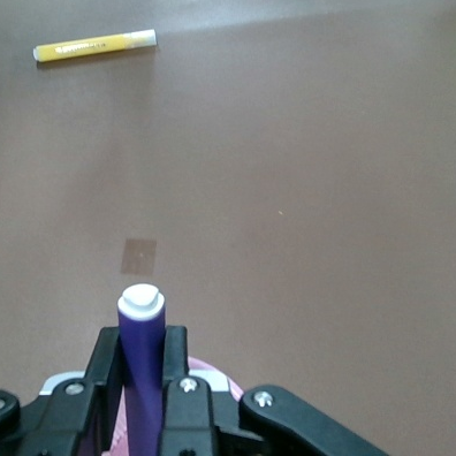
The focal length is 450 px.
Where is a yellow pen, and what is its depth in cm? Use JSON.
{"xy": [118, 42], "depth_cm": 50.0}
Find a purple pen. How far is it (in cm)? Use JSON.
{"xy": [141, 306], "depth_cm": 13.7}
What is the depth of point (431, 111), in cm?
42.2
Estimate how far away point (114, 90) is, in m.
0.463
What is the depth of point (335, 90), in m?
0.447
